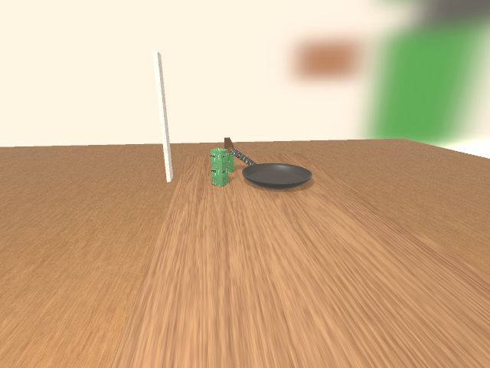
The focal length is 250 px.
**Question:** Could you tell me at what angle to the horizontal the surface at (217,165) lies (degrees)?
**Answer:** 90

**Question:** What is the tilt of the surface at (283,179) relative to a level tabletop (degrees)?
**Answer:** 0

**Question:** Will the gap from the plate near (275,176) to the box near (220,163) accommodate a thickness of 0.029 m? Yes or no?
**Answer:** yes

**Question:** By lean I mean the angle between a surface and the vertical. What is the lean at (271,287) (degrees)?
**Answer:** 90

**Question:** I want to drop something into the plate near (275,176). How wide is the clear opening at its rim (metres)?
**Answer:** 0.255

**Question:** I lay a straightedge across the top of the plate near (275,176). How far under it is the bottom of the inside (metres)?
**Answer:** 0.026

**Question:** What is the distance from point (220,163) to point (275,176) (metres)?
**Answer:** 0.232

